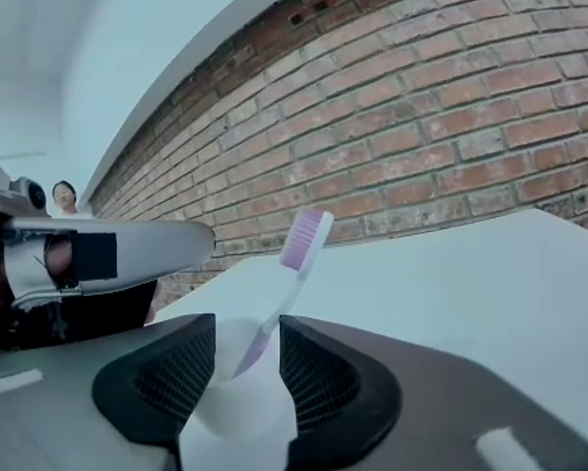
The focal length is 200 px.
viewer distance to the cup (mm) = 174
